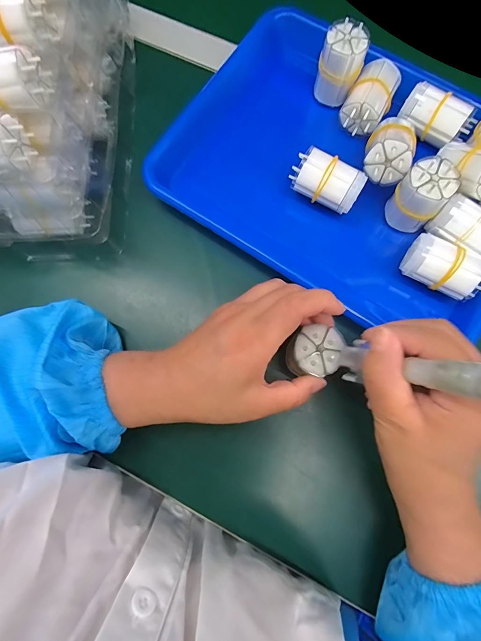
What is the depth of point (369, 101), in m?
0.306
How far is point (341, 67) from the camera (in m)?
0.302
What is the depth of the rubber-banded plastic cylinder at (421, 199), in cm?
29.1
